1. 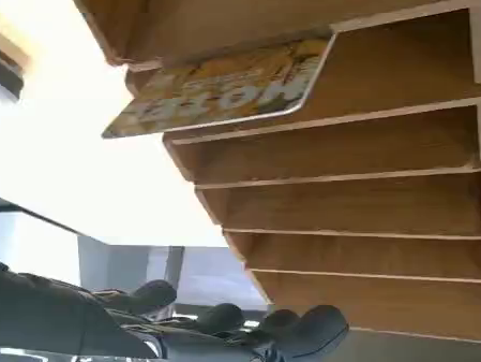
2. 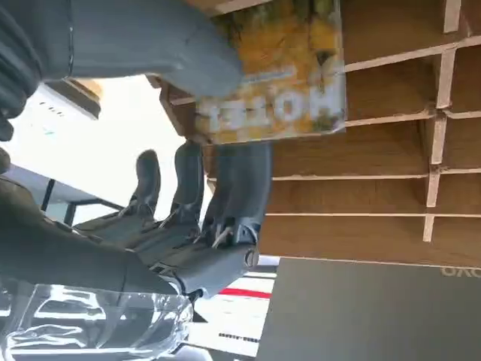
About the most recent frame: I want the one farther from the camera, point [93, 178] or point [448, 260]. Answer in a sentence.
Point [93, 178] is the more distant one.

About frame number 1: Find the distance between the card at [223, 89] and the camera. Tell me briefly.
0.110 metres.

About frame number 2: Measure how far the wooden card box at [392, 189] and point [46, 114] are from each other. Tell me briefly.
Looks like 0.284 metres.

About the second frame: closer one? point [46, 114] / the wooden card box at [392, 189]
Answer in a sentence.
That would be the wooden card box at [392, 189].

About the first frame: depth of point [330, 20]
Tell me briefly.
0.112 metres from the camera.

